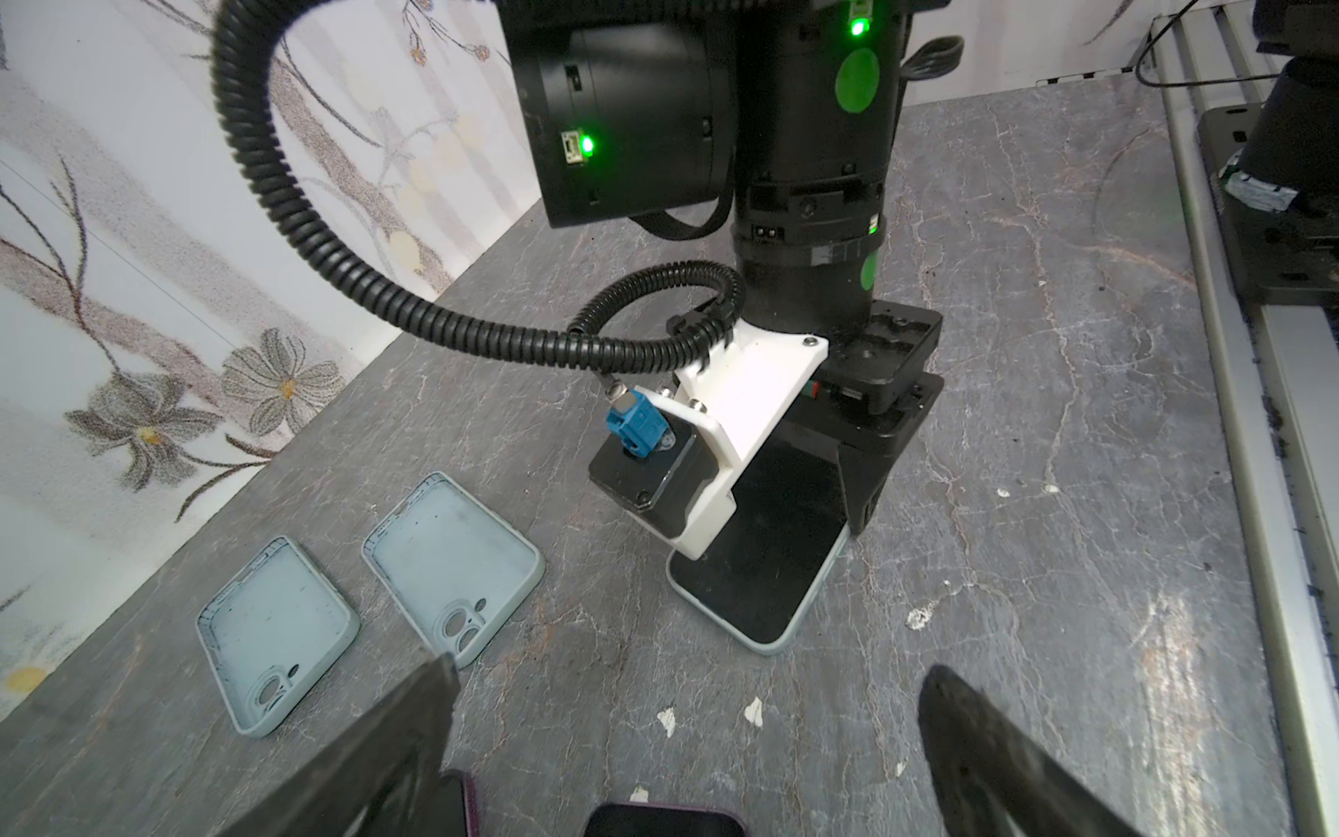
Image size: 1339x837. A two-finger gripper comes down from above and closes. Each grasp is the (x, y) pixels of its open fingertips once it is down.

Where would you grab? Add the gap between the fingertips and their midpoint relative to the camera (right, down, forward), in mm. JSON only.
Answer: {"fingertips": [[308, 614], [375, 576]], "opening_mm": 51, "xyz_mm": [-240, 119, 326]}

